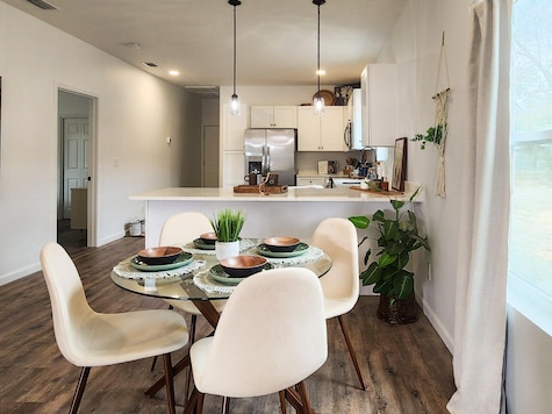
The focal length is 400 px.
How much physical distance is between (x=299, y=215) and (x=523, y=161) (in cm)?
197

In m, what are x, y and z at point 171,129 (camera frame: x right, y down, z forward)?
(-2.01, -1.48, 7.59)

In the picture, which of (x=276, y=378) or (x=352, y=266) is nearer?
(x=276, y=378)

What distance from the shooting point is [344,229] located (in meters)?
2.27

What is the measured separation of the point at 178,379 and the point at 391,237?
1.75 metres

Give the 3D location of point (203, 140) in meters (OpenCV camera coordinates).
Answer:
(-1.65, -1.52, 9.05)

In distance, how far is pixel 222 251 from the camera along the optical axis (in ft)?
5.96

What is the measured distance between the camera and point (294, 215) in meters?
3.56

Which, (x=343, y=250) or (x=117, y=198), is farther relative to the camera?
(x=117, y=198)

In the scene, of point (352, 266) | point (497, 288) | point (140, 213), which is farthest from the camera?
point (140, 213)

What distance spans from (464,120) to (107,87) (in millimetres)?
4704

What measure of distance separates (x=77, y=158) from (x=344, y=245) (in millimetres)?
6360

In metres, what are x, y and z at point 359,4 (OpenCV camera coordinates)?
(0.76, -1.85, 3.70)

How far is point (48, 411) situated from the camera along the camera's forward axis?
1796 mm

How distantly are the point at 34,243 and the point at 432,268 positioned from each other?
3.87m

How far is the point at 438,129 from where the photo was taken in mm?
2679

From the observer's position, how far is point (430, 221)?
9.79ft

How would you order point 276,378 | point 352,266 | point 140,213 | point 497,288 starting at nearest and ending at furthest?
1. point 276,378
2. point 497,288
3. point 352,266
4. point 140,213

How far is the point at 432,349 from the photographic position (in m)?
2.53

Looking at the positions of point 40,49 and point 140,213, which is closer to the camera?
point 40,49

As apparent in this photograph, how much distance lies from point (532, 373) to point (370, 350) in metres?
1.04

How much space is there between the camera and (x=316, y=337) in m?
1.32

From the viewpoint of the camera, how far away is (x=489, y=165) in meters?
1.72
